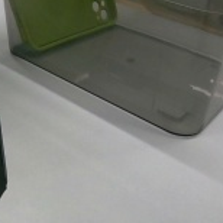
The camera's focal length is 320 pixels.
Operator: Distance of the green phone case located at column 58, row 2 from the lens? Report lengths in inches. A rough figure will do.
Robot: 10 inches
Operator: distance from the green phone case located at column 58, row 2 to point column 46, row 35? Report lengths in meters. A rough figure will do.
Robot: 0.04 meters
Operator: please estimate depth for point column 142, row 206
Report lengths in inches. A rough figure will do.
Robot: 7 inches
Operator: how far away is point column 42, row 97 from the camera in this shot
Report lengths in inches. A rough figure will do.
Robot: 11 inches
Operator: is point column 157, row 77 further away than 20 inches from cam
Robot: No
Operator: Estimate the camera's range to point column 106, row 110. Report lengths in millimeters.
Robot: 266 millimeters
